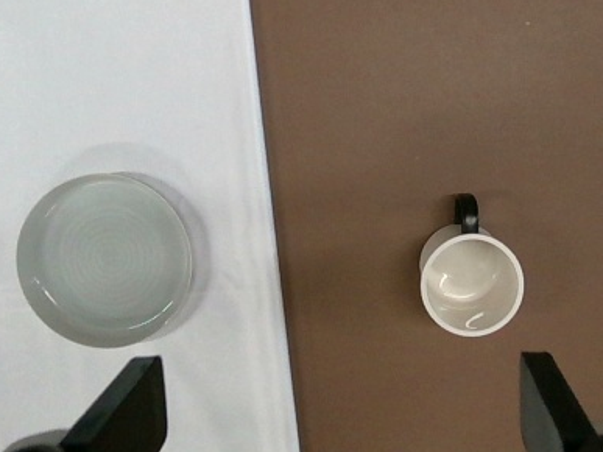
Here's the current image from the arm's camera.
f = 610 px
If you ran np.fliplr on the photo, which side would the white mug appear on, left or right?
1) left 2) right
1)

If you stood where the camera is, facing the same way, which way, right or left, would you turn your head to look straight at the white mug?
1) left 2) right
2)

